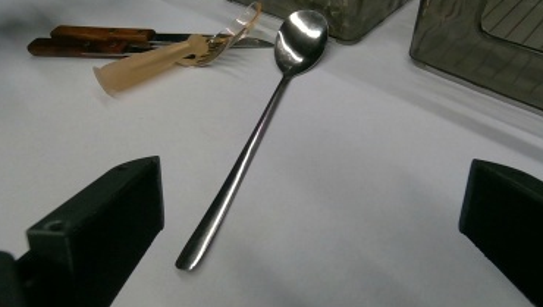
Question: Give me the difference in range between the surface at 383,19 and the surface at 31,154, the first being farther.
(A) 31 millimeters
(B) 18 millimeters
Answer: (A) 31 millimeters

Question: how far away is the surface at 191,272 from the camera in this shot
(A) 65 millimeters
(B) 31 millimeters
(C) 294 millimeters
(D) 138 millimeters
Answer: (D) 138 millimeters

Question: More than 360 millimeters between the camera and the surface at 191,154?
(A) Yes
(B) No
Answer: (B) No

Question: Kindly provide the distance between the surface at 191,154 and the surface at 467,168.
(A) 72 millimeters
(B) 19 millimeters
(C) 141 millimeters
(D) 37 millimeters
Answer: (C) 141 millimeters

